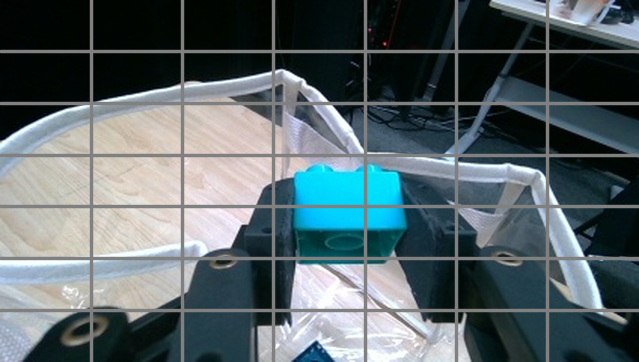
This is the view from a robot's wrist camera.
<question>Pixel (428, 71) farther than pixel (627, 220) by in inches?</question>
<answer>Depth difference is 49.2 in.</answer>
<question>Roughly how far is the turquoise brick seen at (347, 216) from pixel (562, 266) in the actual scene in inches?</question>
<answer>approx 4.4 in</answer>
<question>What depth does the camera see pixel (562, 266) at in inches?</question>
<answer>Pixel (562, 266) sits about 5.5 in away.</answer>
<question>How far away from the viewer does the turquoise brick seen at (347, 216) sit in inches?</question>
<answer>It's about 3.7 in away.</answer>
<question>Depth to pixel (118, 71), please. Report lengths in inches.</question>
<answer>Roughly 50.1 in.</answer>
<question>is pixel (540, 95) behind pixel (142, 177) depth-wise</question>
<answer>yes</answer>
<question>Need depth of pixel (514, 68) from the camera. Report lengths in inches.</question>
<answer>It's about 65.0 in away.</answer>
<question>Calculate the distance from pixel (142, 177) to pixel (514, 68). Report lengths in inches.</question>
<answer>I'd say 71.8 in.</answer>
